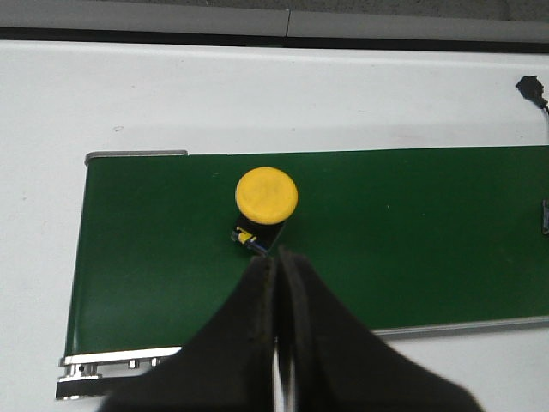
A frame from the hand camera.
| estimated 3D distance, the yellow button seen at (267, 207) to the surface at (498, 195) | 8 inches |
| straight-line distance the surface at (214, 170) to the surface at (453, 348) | 10 inches |
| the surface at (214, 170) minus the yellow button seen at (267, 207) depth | 3 inches |
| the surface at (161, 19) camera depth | 18 inches |
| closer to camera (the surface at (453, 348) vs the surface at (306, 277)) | The surface at (306, 277) |
